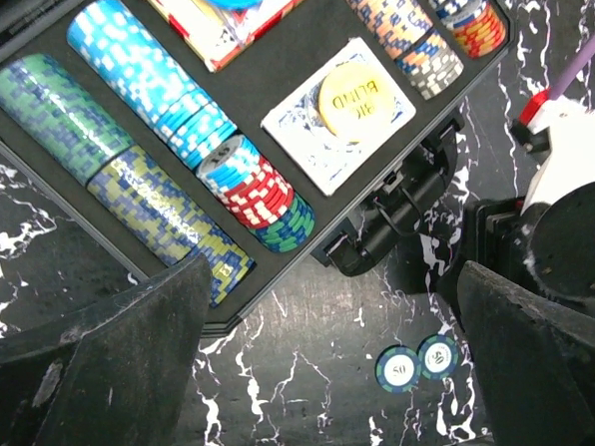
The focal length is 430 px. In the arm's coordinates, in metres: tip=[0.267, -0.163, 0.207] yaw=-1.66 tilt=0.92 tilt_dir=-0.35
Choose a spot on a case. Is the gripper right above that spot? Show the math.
Case: at (8, 22)
Going straight down, the gripper lands at: (267, 243)
Error right in the picture ≈ -0.143 m
Error up in the picture ≈ 0.125 m
Picture right, in the arm's axes = (cos(yaw), sin(yaw)) = (cos(-1.66), sin(-1.66)) = (-0.089, -0.996)
Picture up, in the arm's axes = (-sin(yaw), cos(yaw)) = (0.996, -0.089)
Move = error right × picture right + error up × picture up = -0.143 × (-0.089, -0.996) + 0.125 × (0.996, -0.089) = (0.137, 0.131) m
New position = tip + move = (0.267, -0.163) + (0.137, 0.131) = (0.404, -0.032) m
Distance to move = √(0.137² + 0.131²) = 0.190 m
Lined up (within 0.02 m)? 0.190 ≥ 0.02, so no
